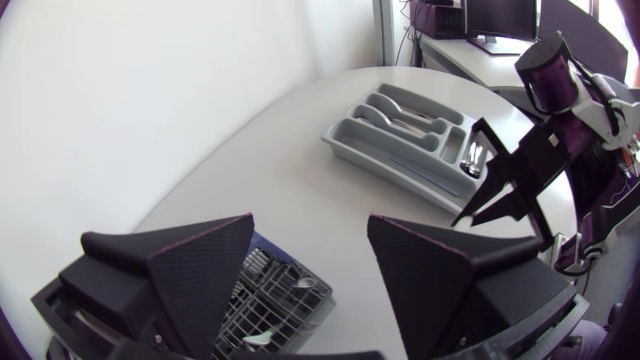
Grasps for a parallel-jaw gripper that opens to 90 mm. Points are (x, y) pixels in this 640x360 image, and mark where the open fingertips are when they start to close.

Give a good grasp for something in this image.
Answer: [[241, 326], [288, 351]]

